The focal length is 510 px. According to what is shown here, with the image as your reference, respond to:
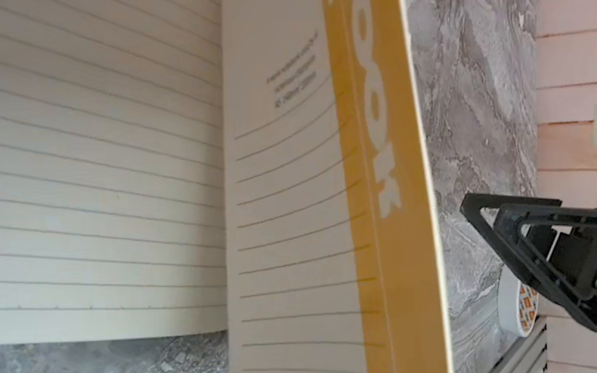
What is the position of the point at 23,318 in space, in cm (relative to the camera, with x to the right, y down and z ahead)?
(-8.7, 4.2, 20.7)

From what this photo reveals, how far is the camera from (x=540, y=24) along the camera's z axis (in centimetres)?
66.4

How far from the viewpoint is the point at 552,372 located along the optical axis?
2.295 feet

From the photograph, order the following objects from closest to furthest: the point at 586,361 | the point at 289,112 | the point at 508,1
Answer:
the point at 289,112 → the point at 508,1 → the point at 586,361

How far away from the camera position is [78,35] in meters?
0.219

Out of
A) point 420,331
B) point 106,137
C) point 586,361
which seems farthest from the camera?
point 586,361

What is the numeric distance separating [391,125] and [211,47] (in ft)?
0.571

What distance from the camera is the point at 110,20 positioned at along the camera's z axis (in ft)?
0.745

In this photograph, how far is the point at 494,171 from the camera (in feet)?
1.725

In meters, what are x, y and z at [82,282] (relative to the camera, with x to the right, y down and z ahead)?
(-0.074, 0.034, 0.221)

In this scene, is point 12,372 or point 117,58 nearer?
point 12,372

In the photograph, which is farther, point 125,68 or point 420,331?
point 125,68

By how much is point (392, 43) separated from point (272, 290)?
113 millimetres

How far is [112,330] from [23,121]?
7.8cm

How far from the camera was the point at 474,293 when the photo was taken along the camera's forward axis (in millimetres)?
490

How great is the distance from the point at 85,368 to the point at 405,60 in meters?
0.181

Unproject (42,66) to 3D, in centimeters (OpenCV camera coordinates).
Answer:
(-8.2, -3.9, 21.1)

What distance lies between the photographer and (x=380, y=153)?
0.108 meters

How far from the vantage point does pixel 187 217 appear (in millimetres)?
252

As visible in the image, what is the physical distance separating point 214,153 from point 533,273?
0.173 metres

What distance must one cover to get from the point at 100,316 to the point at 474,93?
0.380 meters

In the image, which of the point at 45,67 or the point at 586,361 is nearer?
the point at 45,67

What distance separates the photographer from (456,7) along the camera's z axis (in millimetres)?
451
